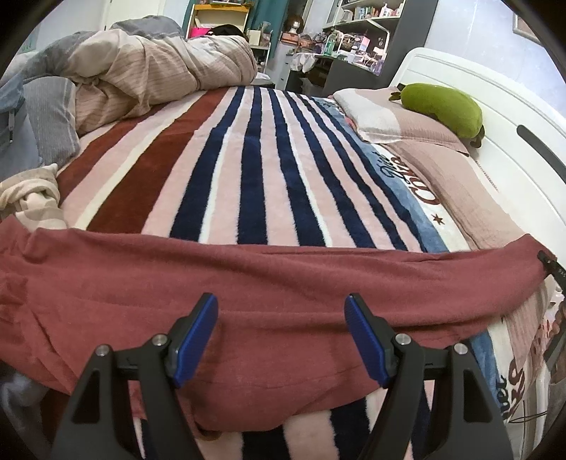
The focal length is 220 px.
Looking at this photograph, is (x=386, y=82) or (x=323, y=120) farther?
(x=386, y=82)

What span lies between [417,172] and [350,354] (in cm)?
55.6

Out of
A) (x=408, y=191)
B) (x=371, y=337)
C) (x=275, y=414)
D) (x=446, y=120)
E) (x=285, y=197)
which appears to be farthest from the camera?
(x=446, y=120)

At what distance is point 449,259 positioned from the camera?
27.5cm

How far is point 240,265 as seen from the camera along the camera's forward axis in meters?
0.18

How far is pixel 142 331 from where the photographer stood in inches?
4.94

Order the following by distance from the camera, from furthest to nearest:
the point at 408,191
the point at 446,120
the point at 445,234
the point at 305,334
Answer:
1. the point at 446,120
2. the point at 408,191
3. the point at 445,234
4. the point at 305,334

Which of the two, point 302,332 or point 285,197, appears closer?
point 302,332

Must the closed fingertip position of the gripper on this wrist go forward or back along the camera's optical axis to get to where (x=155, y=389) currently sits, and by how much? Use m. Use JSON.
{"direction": "back", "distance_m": 0.082}

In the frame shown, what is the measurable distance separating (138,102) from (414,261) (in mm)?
636

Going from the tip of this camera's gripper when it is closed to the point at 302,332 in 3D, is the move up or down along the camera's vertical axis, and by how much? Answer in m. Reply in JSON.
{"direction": "down", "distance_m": 0.038}

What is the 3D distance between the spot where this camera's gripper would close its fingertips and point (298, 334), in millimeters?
47

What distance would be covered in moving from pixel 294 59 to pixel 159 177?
201.9cm

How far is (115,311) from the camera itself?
0.13 meters

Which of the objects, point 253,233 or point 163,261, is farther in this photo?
point 253,233

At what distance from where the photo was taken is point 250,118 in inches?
20.29

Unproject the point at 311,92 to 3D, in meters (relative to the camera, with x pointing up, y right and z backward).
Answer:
(1.315, 0.278, -1.620)

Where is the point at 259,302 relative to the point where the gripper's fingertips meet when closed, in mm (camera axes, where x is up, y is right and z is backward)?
(-16, -17, -34)

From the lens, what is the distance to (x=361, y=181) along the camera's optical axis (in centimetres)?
39.1

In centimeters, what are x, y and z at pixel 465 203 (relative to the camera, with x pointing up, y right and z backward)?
(8.3, 43.6, -37.1)

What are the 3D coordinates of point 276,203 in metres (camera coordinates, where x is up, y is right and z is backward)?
(0.045, -0.005, -0.278)

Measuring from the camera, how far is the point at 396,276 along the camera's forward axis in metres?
0.22

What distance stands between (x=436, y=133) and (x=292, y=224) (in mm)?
696

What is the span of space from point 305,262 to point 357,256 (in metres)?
0.06

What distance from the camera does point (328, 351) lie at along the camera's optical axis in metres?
0.15

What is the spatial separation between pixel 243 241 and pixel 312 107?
786mm

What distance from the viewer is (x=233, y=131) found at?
0.42 metres
